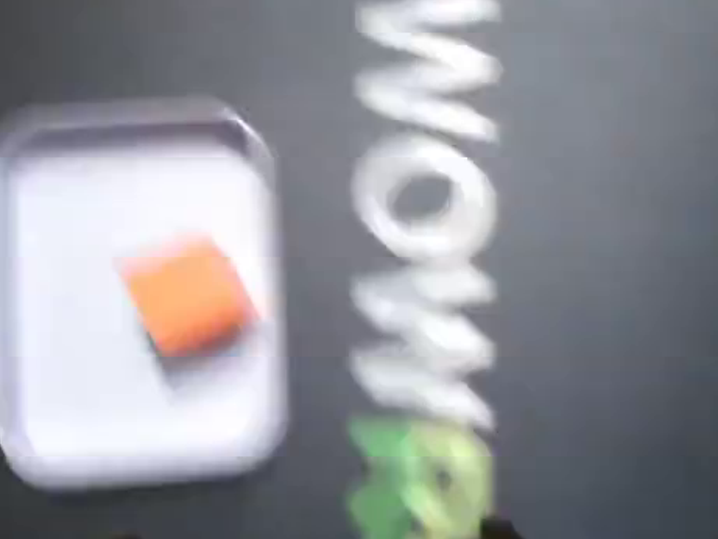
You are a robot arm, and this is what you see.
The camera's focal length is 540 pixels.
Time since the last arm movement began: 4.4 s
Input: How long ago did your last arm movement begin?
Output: Your last arm movement began 4.4 s ago.
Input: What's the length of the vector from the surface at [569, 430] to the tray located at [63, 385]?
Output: approximately 20.7 cm
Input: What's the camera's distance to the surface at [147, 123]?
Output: approximately 23.9 cm
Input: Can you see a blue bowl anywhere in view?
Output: No, no blue bowl.
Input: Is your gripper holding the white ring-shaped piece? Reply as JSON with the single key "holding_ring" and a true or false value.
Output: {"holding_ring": false}
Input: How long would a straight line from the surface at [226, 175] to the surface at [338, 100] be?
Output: approximately 5.7 cm
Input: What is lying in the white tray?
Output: An orange block.
